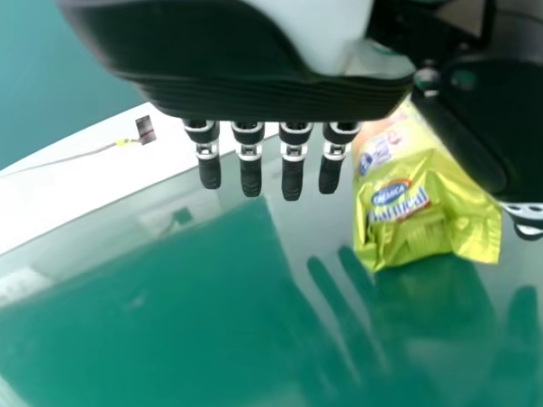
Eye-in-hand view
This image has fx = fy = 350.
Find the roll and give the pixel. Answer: No roll in view, so I can't say.
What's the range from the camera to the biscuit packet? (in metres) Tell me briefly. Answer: The distance between the lens and the biscuit packet is 0.126 meters.
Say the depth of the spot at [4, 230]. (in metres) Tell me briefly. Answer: In camera coordinates, the spot at [4, 230] has a depth of 0.328 meters.
